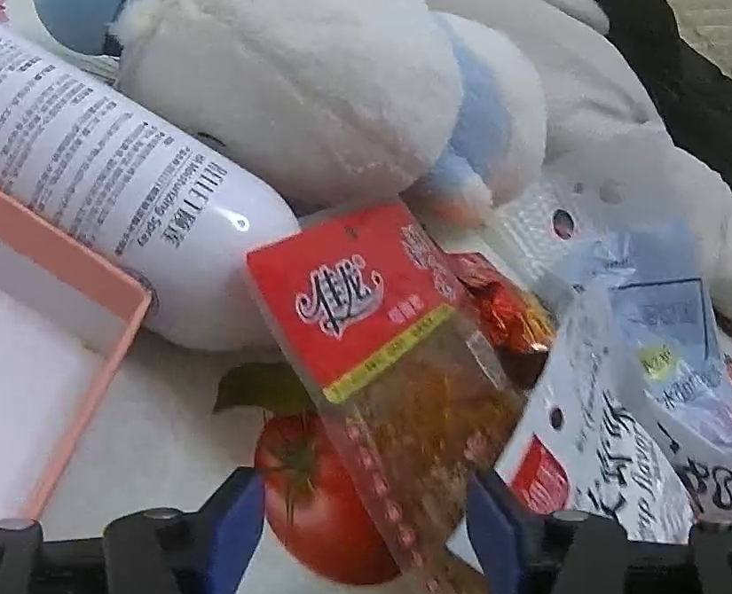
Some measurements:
I'd like the distance from the camera to the surface at [287, 537]. I need it in inches. Reply in plain English. Estimated at 7.7 in.
Does the surface at [679, 227] or the surface at [299, 224] sit farther from the camera? Reply in plain English. It's the surface at [679, 227].
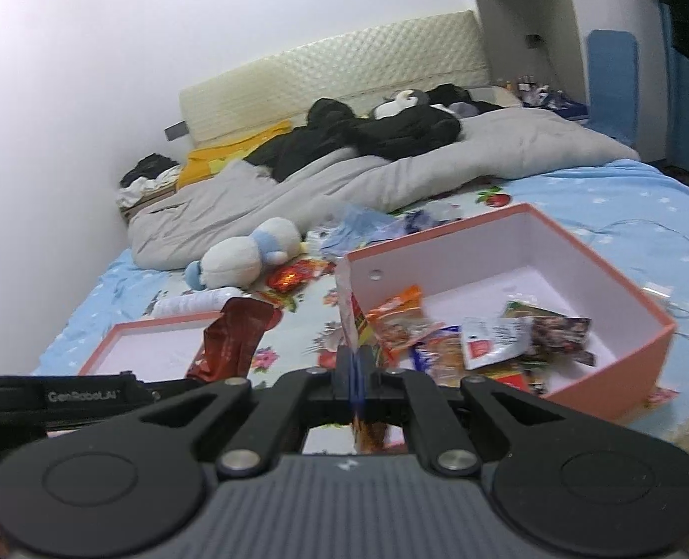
I'd like the distance from the camera to the surface at [204, 47]. I need it in inches. Reply in plain English. Estimated at 71.1 in.
Does the surface at [504, 78] or the surface at [476, 395] sit farther from the camera? Reply in plain English. It's the surface at [504, 78].
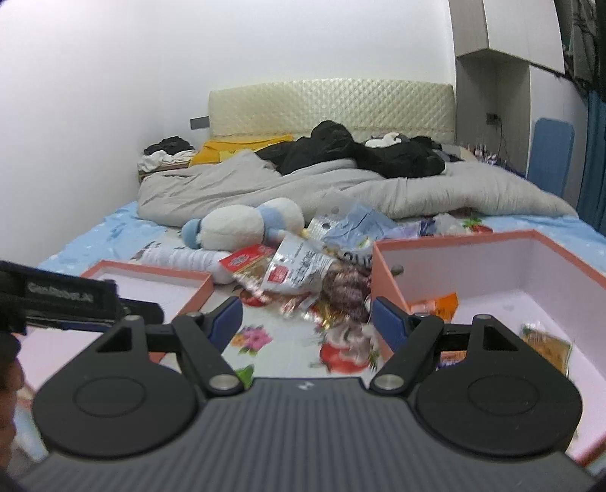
I'd like the distance from the camera to the surface at [244, 295]. I need it in inches. Reply in plain English. Estimated at 18.5 in.
Does the surface at [436, 432] or the surface at [91, 78] sit farther from the camera? Reply in plain English. It's the surface at [91, 78].
